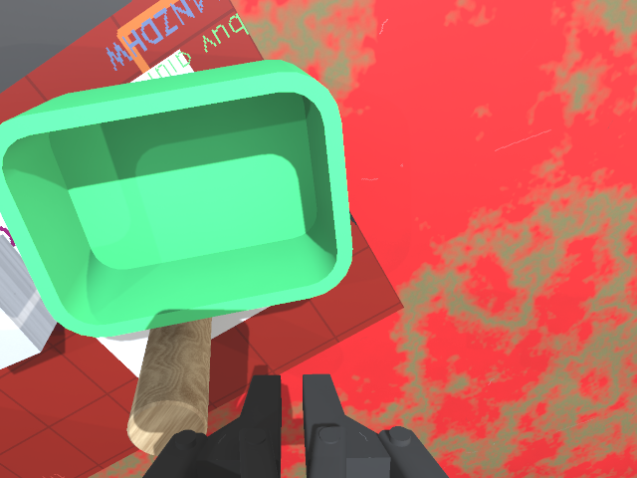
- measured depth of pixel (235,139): 21.2 cm
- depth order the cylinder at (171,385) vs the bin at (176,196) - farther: the bin
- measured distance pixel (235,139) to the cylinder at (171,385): 11.4 cm
